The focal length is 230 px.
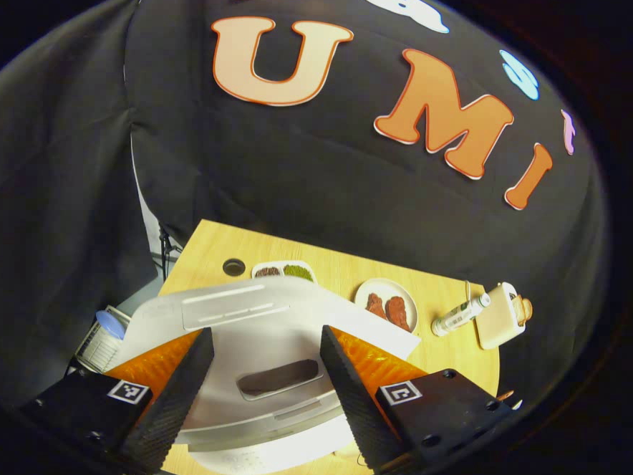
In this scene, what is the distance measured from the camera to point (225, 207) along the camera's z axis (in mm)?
711

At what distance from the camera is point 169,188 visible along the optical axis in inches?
25.59

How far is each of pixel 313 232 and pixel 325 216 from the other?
8.5 cm

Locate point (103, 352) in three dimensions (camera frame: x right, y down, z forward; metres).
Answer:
(-0.908, 0.606, 0.553)

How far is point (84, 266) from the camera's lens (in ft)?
1.427

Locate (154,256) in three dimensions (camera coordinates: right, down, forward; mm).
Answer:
(-800, 111, 930)

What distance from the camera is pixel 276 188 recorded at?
63.8 cm

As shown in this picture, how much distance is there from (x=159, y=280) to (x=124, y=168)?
31.79 inches

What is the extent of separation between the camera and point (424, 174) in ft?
1.825

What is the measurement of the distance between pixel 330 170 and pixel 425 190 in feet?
0.925

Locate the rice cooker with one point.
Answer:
(266, 346)

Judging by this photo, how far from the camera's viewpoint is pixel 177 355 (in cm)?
9.5

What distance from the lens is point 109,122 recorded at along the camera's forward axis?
35.1 centimetres

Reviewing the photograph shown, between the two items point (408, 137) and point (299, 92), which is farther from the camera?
point (408, 137)

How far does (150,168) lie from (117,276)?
20.81 inches

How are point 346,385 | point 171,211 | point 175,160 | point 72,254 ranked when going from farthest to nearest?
1. point 171,211
2. point 175,160
3. point 72,254
4. point 346,385

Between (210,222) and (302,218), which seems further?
(302,218)

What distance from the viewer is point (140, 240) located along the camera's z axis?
29.13 inches
